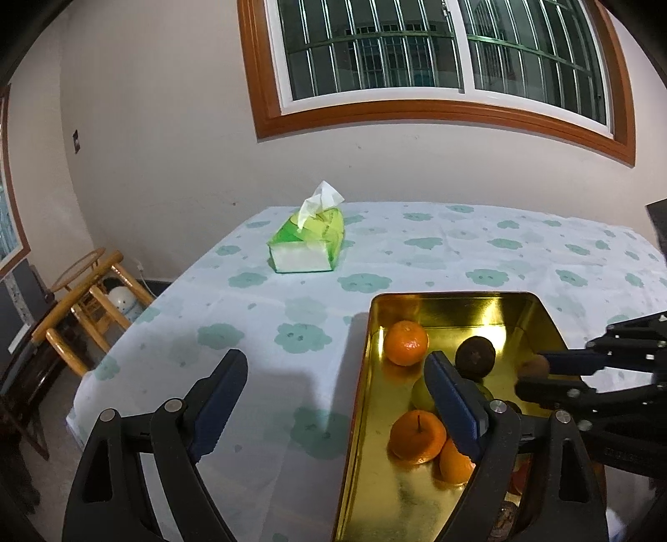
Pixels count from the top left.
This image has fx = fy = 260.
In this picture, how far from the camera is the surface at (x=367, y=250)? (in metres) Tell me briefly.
The surface at (x=367, y=250) has a depth from the camera of 0.419m.

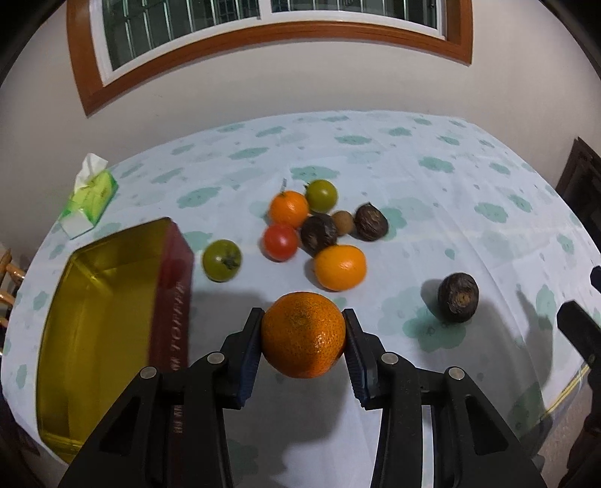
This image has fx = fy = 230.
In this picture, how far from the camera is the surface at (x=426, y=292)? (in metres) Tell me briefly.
The surface at (x=426, y=292) has a depth from the camera of 0.176m.

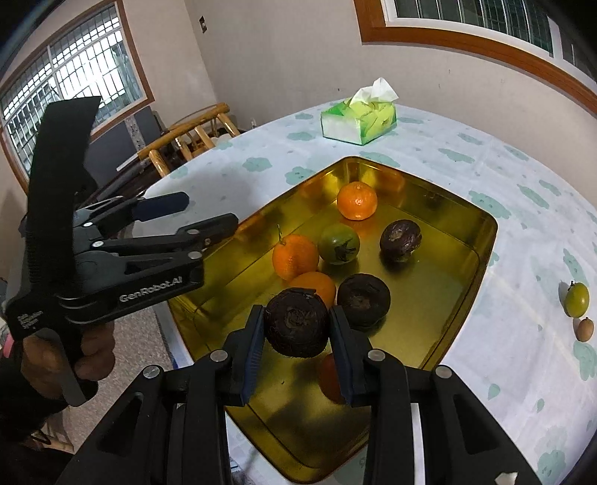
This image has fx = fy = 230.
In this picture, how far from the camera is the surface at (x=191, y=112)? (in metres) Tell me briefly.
The surface at (x=191, y=112) has a depth from the camera of 2.082m.

